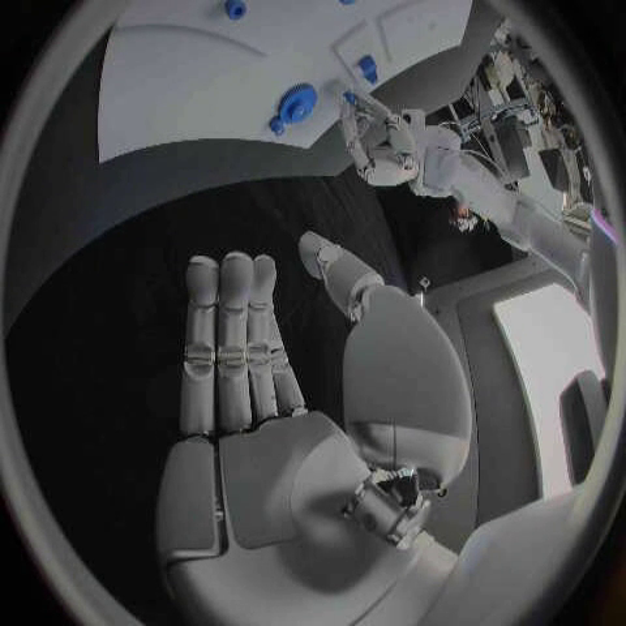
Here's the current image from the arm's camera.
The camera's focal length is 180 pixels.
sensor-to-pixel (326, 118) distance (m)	0.27
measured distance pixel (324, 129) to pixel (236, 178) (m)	0.21
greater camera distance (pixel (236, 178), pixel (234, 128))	pixel (236, 178)
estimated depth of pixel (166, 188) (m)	0.18
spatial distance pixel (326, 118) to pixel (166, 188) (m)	0.31
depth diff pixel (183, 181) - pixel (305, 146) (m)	-0.14
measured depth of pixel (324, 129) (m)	0.31
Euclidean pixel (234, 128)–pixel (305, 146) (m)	0.22
